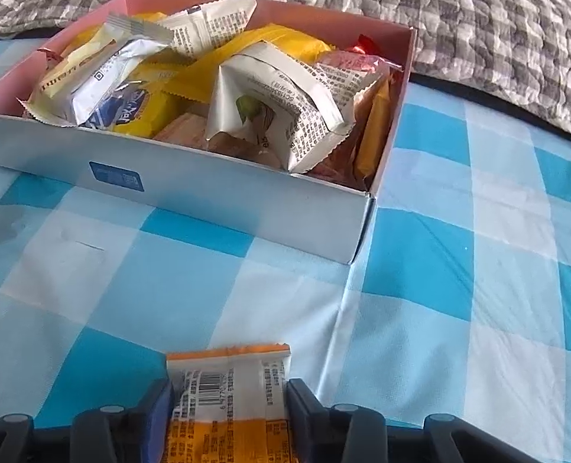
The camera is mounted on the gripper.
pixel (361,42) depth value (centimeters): 28.4
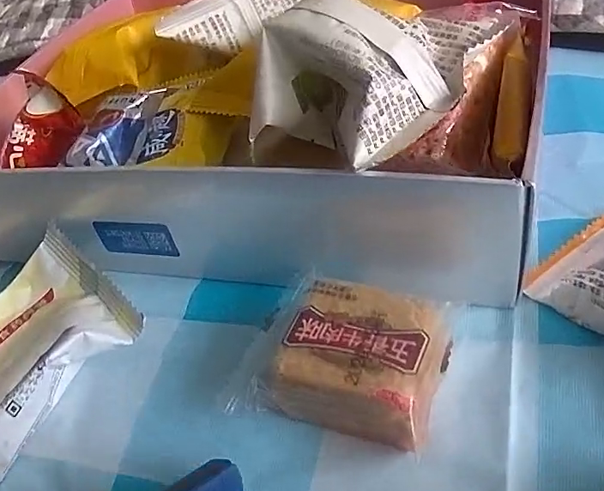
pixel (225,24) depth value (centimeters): 27.4
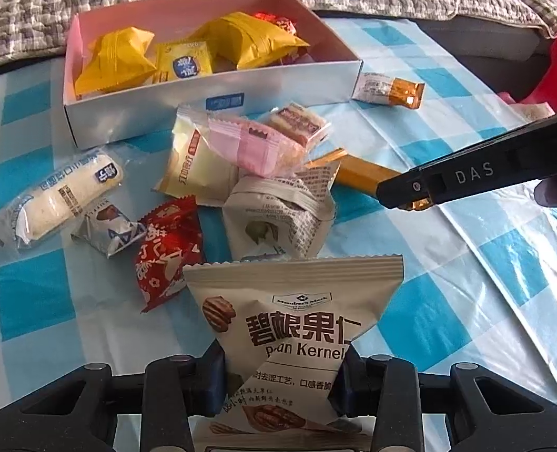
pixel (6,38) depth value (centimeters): 34.4
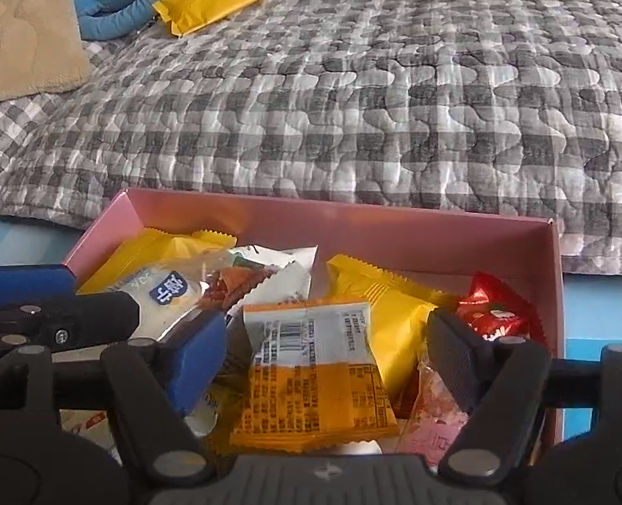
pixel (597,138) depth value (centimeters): 22.9
